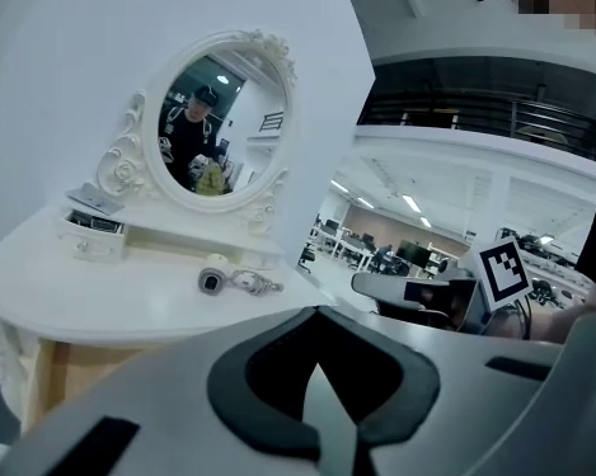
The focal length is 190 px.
The vector from the hair dryer at (215, 277) to the spot at (400, 122) has a length of 3.79 metres.
From where the picture was taken, the hair dryer at (215, 277) is about 0.46 metres away.
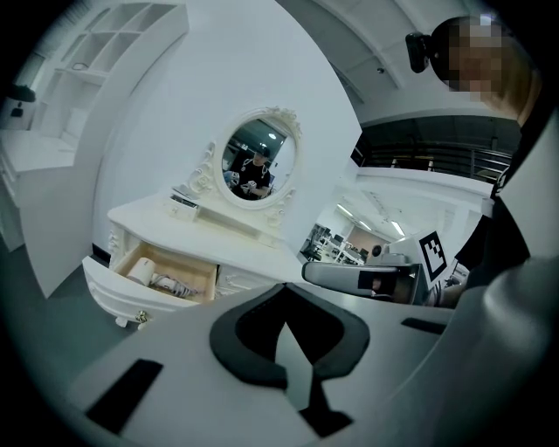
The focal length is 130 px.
The vector from the spot at (337, 113) to the spot at (181, 294) has a length of 1.45 metres.
From where the picture was taken, the spot at (217, 249) is about 0.52 metres away.
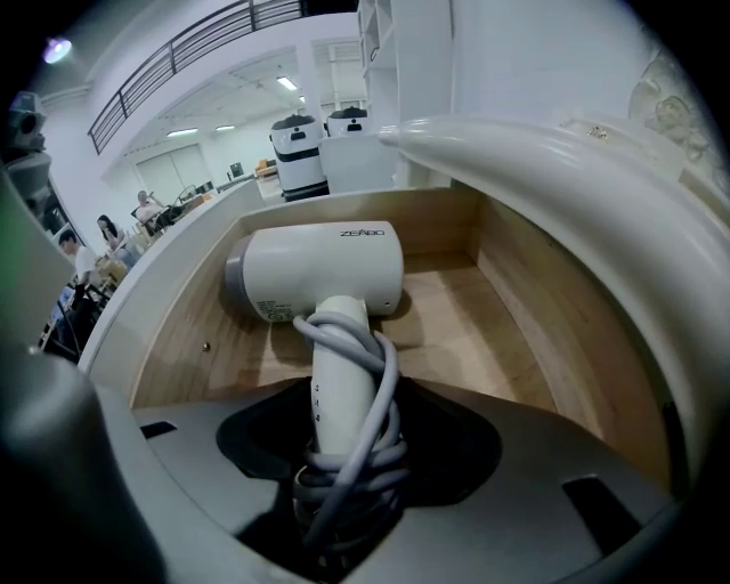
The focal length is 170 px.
The vector from the spot at (333, 366) to the spot at (322, 293) has a length of 0.05 metres.
From where the picture was taken, the spot at (500, 374) is about 0.11 metres away.
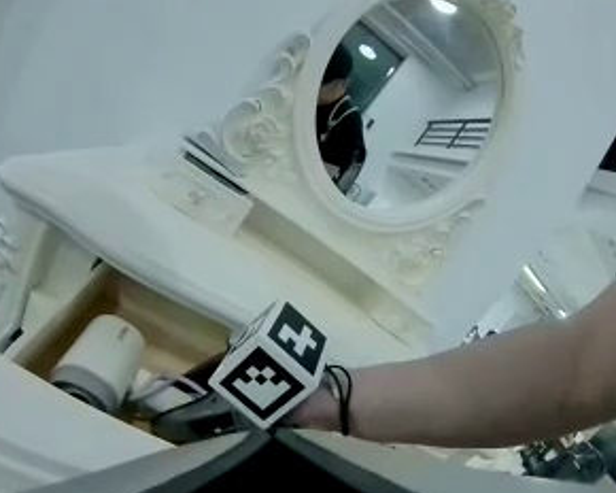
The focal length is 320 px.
The vector from the spot at (521, 88) to the spot at (54, 411) has a length of 1.08 metres.
From where the picture was taken, the spot at (377, 358) is about 0.57 metres away.
